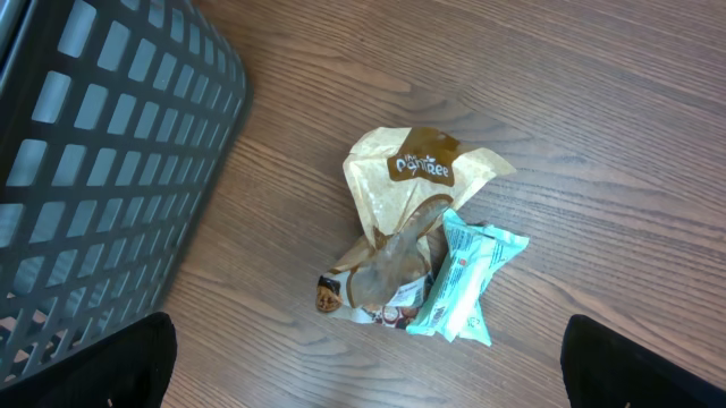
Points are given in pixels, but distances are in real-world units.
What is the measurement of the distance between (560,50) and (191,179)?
38.8cm

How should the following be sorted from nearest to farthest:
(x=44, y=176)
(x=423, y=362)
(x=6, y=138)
(x=6, y=138) → (x=44, y=176) → (x=423, y=362)

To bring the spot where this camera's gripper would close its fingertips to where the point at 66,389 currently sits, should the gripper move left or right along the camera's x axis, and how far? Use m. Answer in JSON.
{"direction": "left", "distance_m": 0.050}

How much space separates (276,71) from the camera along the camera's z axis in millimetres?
407

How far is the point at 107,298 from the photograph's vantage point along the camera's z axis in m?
0.325

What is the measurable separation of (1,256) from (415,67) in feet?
1.174

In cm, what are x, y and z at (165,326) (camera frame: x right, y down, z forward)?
(-5.0, 3.0, 9.2)

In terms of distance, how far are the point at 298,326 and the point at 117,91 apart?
288mm

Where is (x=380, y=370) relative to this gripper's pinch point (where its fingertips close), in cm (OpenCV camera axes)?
(1.8, 14.4, 30.2)

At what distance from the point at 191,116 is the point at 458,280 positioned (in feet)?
0.904

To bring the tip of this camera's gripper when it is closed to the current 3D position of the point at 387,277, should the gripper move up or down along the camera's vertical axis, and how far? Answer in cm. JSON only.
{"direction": "down", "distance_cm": 3.2}

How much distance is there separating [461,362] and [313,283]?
176mm

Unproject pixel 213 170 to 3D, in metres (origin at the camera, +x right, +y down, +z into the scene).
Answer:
(-0.165, -0.038, 0.401)

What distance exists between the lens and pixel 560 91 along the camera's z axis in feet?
1.183

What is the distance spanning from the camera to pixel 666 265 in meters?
0.350

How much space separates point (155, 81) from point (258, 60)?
0.174m

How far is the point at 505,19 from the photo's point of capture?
1.206 ft

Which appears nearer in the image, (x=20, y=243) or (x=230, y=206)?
(x=20, y=243)

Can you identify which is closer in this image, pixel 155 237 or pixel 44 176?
pixel 44 176

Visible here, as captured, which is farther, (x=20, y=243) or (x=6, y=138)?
(x=20, y=243)

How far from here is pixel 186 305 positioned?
0.433 metres

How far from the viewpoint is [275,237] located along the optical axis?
412 millimetres

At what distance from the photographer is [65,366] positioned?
0.220 feet

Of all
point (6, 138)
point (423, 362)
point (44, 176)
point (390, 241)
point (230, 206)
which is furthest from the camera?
point (230, 206)

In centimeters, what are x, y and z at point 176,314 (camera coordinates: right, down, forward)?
(-22.5, 13.0, 43.6)

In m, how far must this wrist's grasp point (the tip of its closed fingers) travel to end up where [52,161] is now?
0.221

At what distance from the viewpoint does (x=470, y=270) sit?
335mm
